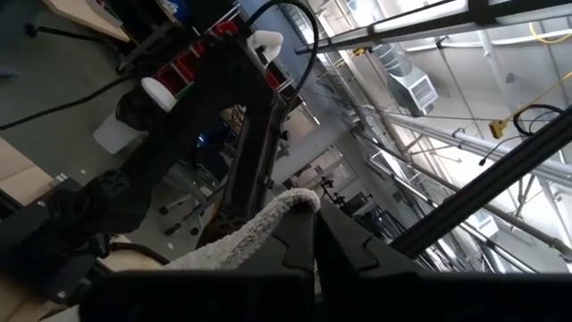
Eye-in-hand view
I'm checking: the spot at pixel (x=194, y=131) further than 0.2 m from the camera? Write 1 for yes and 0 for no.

1

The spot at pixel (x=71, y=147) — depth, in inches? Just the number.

77.3

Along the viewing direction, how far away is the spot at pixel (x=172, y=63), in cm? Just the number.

367.4

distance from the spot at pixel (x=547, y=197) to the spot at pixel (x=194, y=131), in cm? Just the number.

412.7

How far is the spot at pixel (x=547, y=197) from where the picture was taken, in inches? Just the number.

125.2

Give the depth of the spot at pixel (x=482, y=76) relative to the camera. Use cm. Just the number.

304.3

